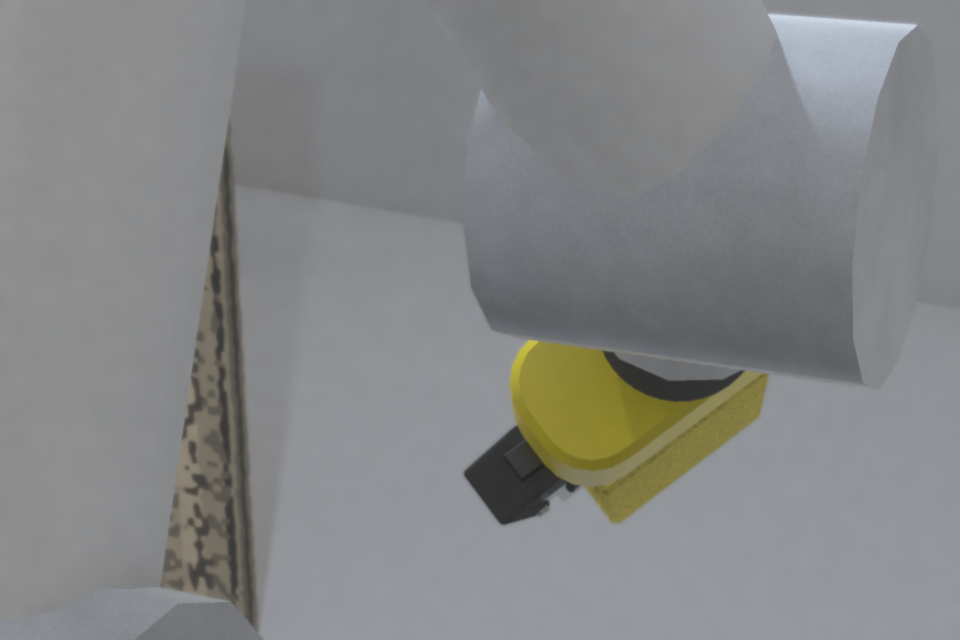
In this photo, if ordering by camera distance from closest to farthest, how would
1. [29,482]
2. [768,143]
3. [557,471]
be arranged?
[29,482], [768,143], [557,471]

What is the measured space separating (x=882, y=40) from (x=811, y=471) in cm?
271.6

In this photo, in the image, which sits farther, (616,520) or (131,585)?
(616,520)

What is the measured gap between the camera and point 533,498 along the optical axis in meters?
0.654

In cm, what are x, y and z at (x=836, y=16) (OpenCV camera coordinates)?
(64.6, -55.0, 374.2)

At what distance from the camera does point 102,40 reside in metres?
0.342

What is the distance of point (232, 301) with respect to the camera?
8.153ft

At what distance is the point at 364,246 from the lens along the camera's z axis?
13.712ft

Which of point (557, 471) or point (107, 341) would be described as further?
point (557, 471)

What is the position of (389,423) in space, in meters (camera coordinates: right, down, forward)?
(-0.145, 0.166, 3.312)

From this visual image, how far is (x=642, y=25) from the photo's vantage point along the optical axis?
428 millimetres

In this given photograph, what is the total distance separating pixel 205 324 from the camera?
2.482 meters

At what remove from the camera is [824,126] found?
0.437 m

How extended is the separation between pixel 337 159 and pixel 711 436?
12.228 ft

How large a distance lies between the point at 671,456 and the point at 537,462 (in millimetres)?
92

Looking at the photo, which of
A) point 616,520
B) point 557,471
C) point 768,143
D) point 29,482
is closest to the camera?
point 29,482

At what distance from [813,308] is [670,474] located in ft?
1.101

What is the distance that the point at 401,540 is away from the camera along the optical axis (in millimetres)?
2913

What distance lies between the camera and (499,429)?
3.284 meters

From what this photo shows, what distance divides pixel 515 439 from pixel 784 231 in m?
0.231

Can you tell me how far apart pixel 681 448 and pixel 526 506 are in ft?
0.292

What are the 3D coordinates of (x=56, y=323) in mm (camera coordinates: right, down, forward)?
(-70, 1, 341)

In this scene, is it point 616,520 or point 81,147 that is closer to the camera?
point 81,147
